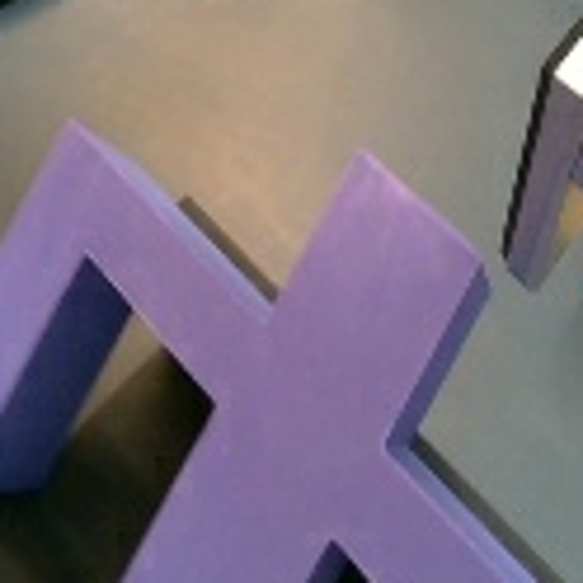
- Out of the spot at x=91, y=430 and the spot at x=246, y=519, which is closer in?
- The spot at x=246, y=519 is closer to the camera.
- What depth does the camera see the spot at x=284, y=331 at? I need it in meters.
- Looks like 0.147 m.
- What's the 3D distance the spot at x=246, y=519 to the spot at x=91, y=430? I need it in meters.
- approx 0.078 m
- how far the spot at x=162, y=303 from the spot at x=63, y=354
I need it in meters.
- Around 0.035 m.
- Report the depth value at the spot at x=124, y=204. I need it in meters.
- I'd say 0.163 m.
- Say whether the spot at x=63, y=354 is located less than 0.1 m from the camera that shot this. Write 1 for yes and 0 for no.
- 0
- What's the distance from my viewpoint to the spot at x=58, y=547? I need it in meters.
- It's 0.189 m away.
